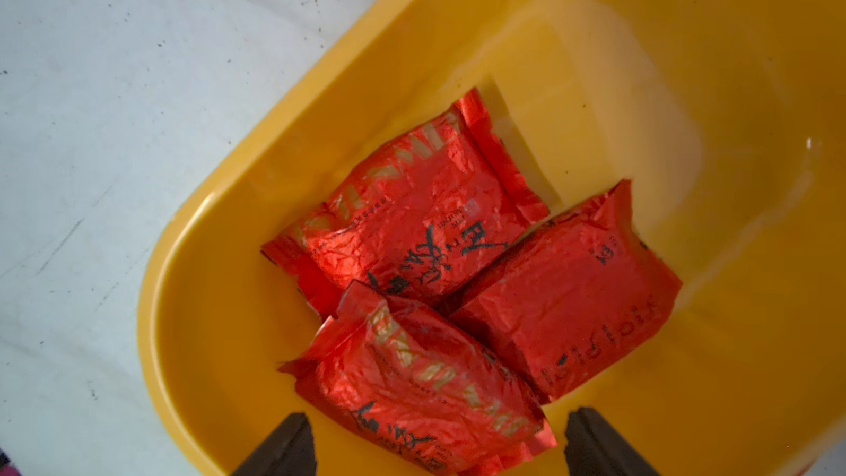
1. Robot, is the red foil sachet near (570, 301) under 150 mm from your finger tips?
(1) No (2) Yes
2
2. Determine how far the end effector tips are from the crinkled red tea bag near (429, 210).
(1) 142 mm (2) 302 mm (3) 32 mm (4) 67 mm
4
